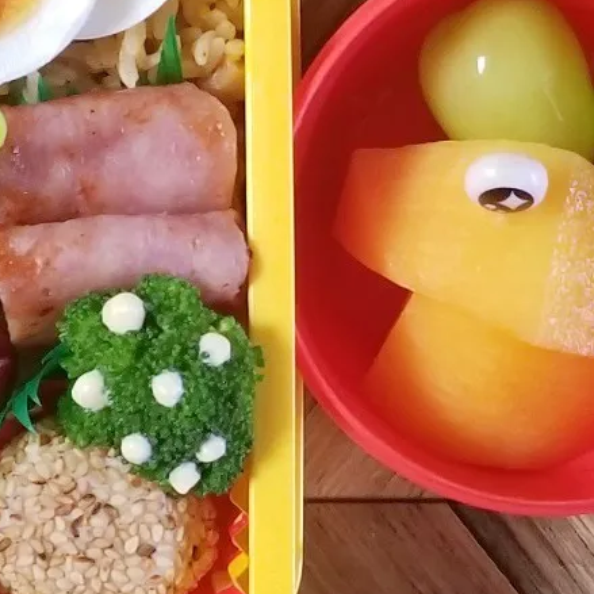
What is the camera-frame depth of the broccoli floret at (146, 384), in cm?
25.0
